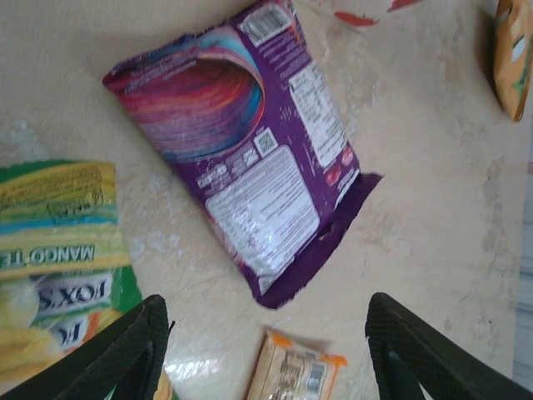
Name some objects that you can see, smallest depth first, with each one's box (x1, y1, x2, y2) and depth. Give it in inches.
- yellow green food packet: [0, 161, 142, 395]; 4.6 in
- purple snack bag: [103, 0, 381, 308]; 6.6 in
- orange snack bag: [247, 331, 347, 400]; 8.5 in
- orange snack bag: [494, 0, 533, 122]; 16.9 in

